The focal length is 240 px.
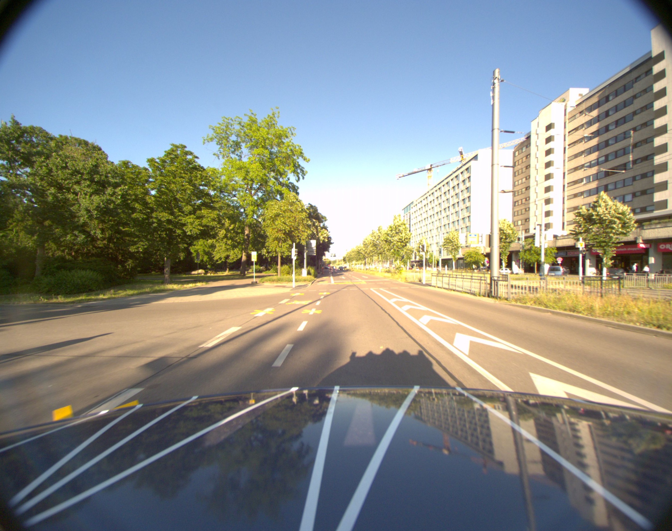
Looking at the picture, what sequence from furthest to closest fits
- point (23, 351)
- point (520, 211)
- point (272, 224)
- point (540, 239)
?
point (520, 211), point (272, 224), point (540, 239), point (23, 351)

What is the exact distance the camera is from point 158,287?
17.8 meters

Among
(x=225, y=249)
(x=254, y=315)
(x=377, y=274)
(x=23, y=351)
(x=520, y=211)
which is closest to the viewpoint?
(x=23, y=351)

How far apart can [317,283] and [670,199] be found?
2063 inches

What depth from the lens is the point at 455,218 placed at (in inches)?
2952

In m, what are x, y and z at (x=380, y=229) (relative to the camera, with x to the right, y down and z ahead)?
(6.75, -6.03, 37.06)

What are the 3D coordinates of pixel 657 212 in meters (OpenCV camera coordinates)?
(43.71, -7.60, 32.27)

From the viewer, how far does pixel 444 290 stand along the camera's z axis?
566 inches

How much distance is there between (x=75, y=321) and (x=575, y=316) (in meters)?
15.6

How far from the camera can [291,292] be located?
15874mm

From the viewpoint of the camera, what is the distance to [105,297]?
1281 centimetres

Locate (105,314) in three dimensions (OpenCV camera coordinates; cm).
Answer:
(-880, 177, 894)

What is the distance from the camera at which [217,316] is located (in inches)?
319

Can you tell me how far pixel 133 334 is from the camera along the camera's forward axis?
6018mm

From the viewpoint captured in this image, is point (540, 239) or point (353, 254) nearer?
point (540, 239)

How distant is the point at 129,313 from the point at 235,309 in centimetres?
404

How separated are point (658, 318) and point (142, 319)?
14.2m

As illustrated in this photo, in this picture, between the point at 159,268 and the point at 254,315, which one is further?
the point at 159,268

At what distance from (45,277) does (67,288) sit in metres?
2.91

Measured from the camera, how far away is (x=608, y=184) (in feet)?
145

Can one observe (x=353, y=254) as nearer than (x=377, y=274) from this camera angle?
No

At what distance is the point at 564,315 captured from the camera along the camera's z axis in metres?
7.01

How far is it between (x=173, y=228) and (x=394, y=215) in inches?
860
